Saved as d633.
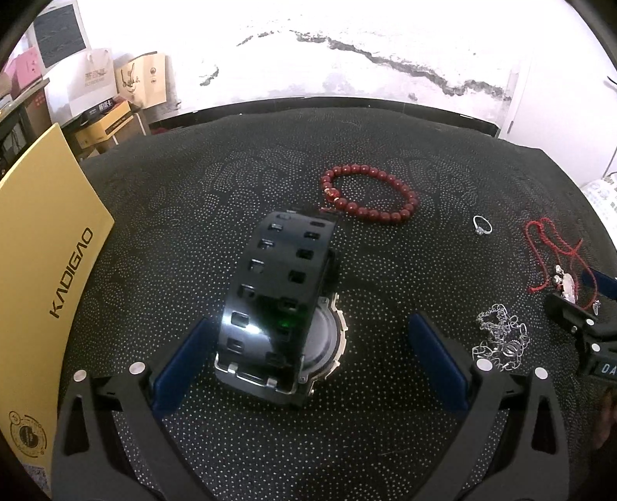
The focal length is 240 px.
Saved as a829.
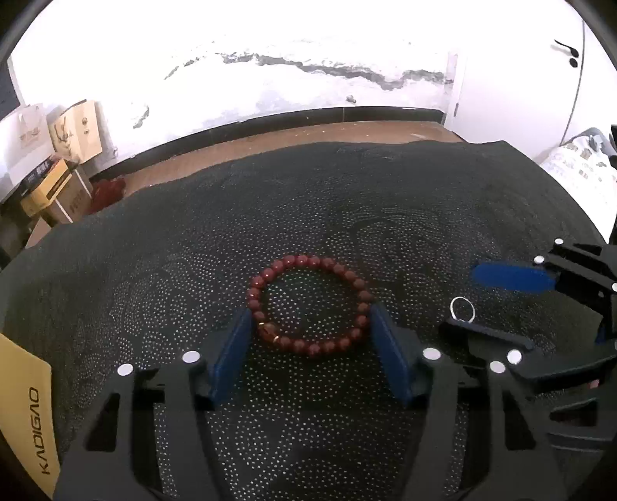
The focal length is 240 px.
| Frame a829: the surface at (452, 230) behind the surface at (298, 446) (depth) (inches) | 3.1 |
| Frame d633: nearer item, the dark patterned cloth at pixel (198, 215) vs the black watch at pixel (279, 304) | black watch |
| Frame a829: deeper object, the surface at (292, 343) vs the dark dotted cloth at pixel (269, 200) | dark dotted cloth at pixel (269, 200) |
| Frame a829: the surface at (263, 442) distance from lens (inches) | 3.3 |
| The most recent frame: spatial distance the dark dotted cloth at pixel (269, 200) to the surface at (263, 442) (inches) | 6.4 |
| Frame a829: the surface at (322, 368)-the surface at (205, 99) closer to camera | surface at (322, 368) |
